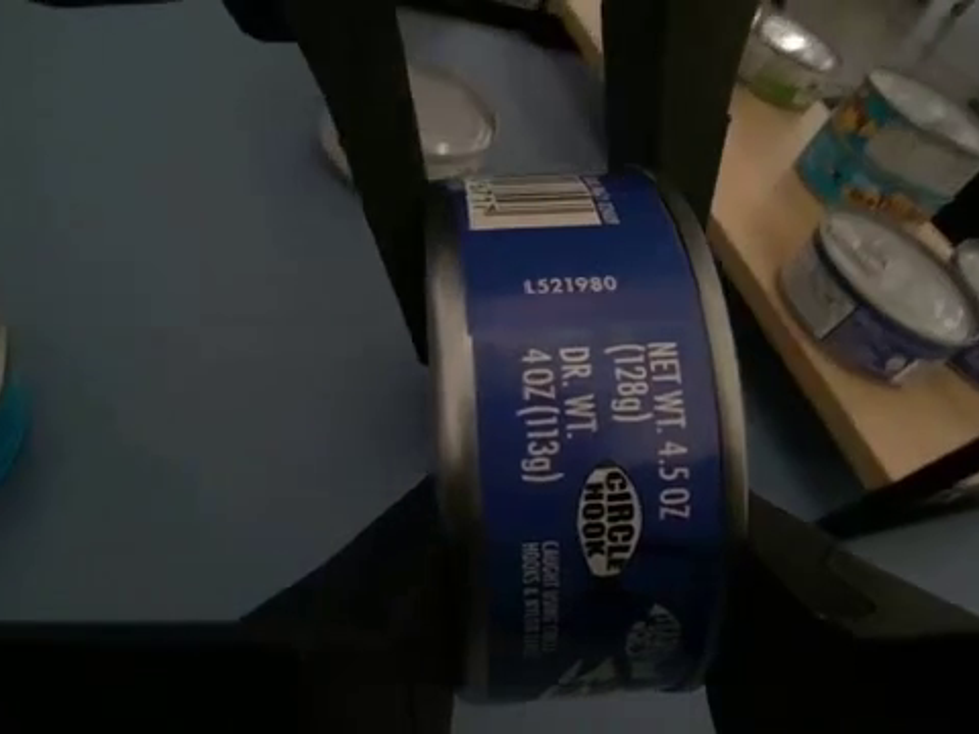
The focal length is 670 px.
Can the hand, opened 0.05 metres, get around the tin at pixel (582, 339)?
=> yes
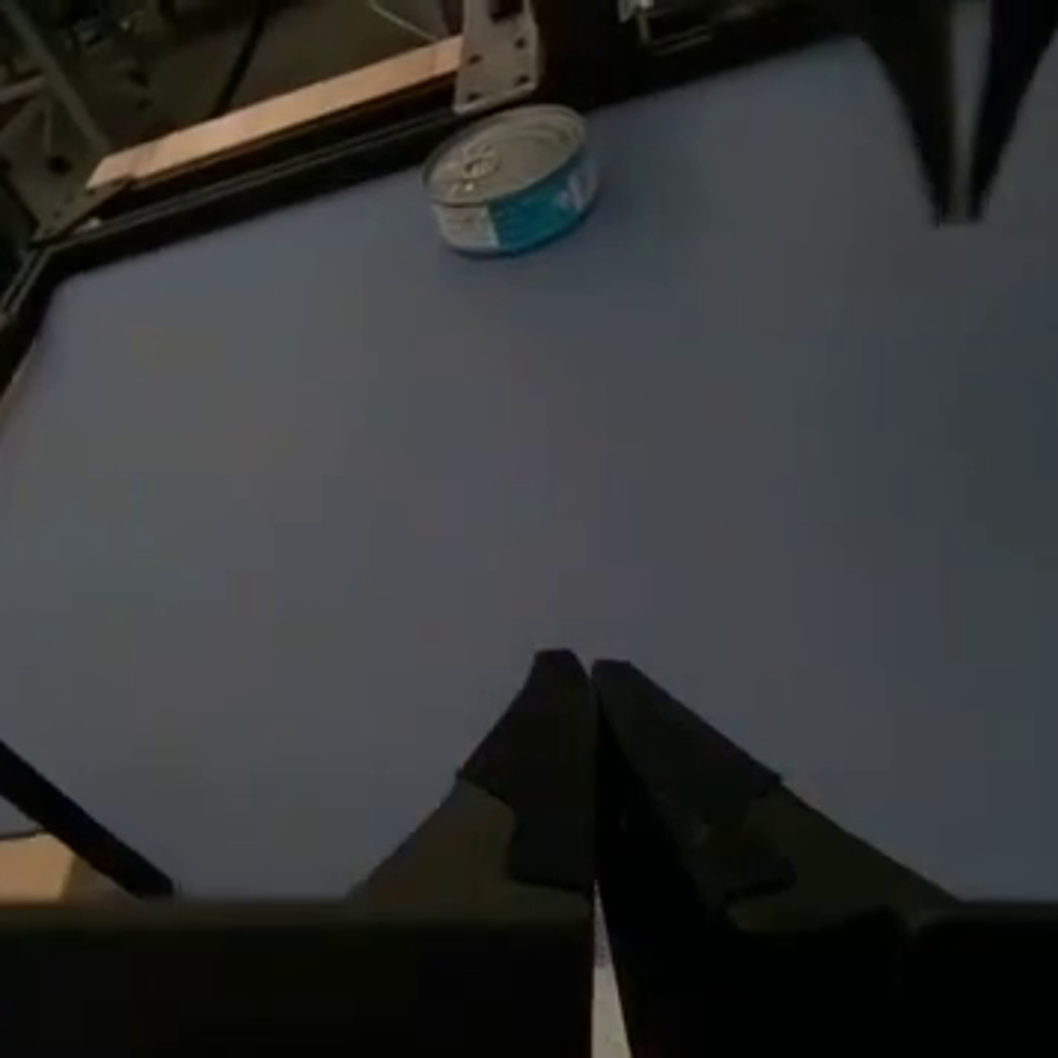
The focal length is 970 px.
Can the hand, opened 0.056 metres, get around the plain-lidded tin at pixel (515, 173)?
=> no
